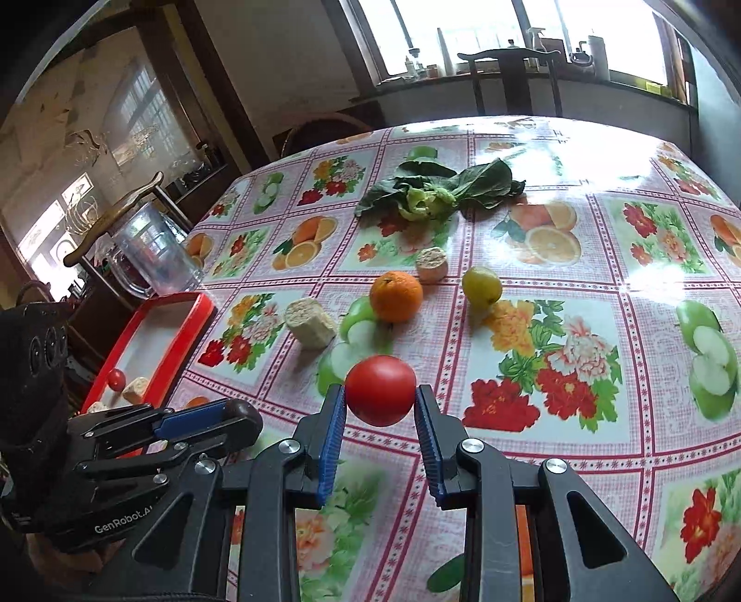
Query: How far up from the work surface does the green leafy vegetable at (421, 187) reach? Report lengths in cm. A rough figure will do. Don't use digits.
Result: four centimetres
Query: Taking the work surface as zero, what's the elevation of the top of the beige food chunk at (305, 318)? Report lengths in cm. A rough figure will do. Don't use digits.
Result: three centimetres
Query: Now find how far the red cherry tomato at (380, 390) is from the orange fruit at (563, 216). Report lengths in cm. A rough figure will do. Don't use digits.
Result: twenty-two centimetres
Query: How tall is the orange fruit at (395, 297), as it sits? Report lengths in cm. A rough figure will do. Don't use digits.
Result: three centimetres
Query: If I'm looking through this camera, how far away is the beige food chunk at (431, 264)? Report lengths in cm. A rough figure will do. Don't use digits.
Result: twenty centimetres
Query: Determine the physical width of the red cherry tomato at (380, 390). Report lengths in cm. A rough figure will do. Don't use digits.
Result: three centimetres
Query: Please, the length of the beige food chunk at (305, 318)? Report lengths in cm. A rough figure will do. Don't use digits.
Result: four centimetres
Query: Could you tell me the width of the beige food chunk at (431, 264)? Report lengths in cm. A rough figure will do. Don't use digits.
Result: two centimetres
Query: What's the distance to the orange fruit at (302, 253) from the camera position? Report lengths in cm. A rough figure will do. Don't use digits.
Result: thirty centimetres
